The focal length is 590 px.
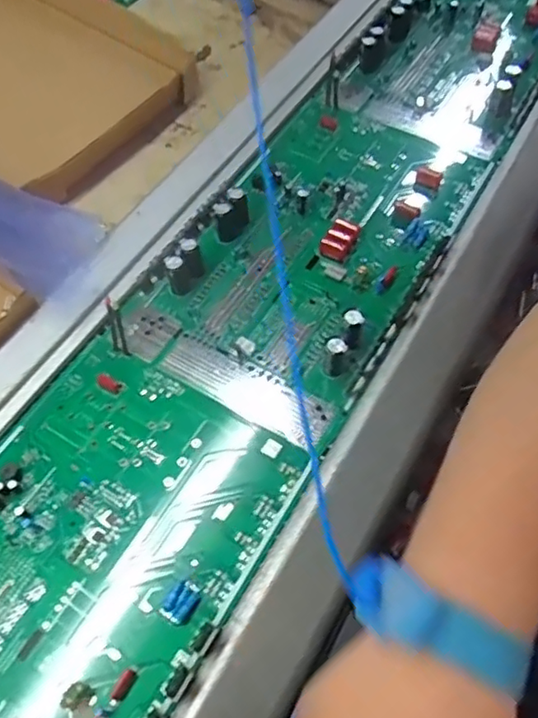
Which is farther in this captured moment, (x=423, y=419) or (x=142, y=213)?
(x=142, y=213)

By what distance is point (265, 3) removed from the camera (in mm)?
682

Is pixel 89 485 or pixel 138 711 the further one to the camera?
pixel 89 485

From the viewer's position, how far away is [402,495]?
1.202 ft

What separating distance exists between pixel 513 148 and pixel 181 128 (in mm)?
302

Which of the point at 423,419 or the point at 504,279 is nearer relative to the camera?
the point at 423,419

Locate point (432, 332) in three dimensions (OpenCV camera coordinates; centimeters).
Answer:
(11.3, -1.8, 40.6)

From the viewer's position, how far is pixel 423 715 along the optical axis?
0.701ft

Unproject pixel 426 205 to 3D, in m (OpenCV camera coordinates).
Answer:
(0.129, -0.126, 0.479)

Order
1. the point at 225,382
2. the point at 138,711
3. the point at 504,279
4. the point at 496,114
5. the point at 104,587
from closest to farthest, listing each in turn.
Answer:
the point at 138,711 < the point at 104,587 < the point at 225,382 < the point at 504,279 < the point at 496,114

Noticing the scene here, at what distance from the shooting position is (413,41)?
59.6 centimetres

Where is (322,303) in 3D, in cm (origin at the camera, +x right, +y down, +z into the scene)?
(4.0, -4.1, 43.4)

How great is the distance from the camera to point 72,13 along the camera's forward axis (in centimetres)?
61.5

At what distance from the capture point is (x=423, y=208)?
475mm

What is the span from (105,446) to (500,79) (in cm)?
47.1

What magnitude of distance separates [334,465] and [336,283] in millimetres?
145

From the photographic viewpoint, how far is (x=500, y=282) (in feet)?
1.470

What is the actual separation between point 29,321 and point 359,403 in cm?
23.8

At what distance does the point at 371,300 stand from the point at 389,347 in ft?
0.137

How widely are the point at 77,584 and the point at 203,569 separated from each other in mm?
73

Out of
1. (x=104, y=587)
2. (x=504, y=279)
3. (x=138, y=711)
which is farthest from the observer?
(x=504, y=279)

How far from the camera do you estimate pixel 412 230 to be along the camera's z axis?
463 mm

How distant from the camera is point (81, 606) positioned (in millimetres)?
340
